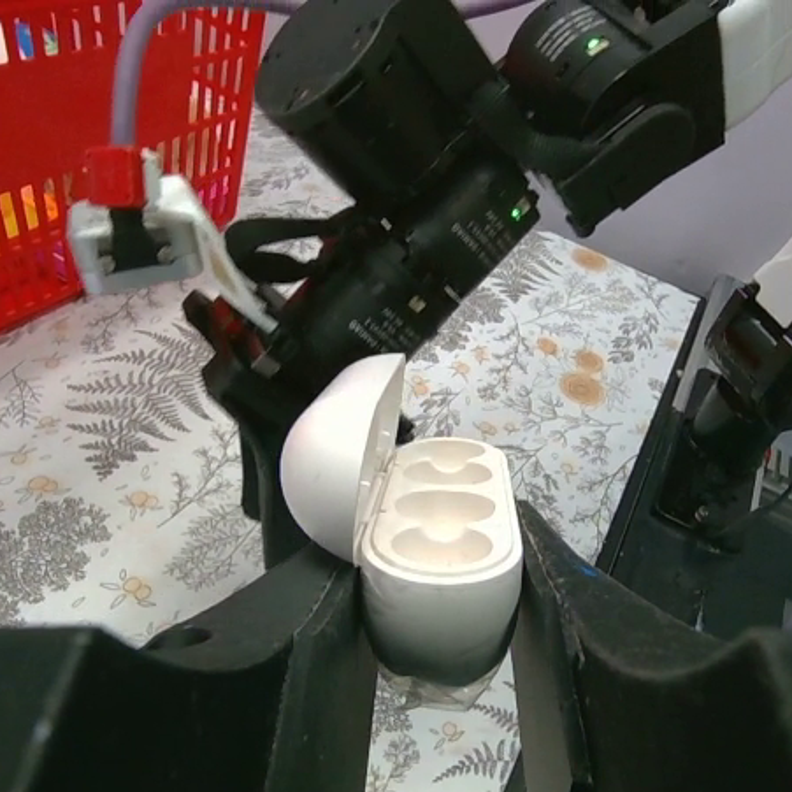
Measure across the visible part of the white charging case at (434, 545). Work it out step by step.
Real span ≈ 4.9 cm
Opposite edges: (334, 380), (501, 654)
Apparent span = sqrt((501 - 334)^2 + (654 - 380)^2) = 321 px
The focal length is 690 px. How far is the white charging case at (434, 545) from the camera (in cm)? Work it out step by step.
Depth = focal length * real span / apparent span = 690 * 4.9 / 321 = 10.5 cm
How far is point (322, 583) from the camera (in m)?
0.10
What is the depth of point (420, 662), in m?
0.10
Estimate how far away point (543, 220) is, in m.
0.81
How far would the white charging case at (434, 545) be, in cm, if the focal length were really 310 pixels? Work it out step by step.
Depth = focal length * real span / apparent span = 310 * 4.9 / 321 = 4.7 cm
